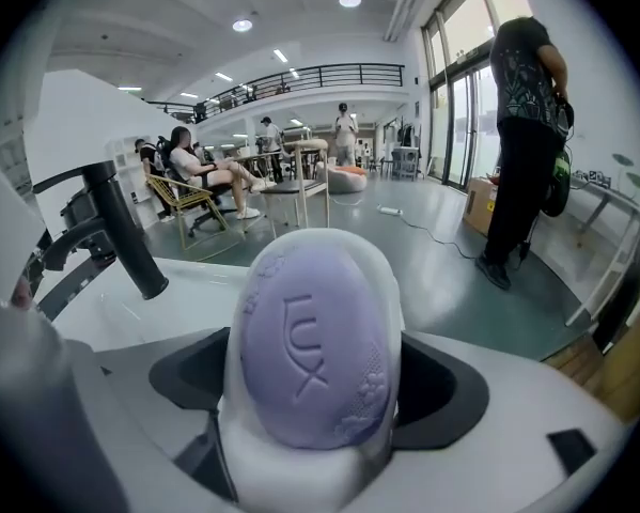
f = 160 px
Camera-wise, the point at column 253, row 113 or the point at column 265, row 216, which is closer? The point at column 265, row 216
Camera-wise, the point at column 284, row 215 or the point at column 426, row 133, which is closer? The point at column 284, row 215
Camera-wise, the point at column 170, row 219 or the point at column 419, row 269, which is closer? The point at column 419, row 269
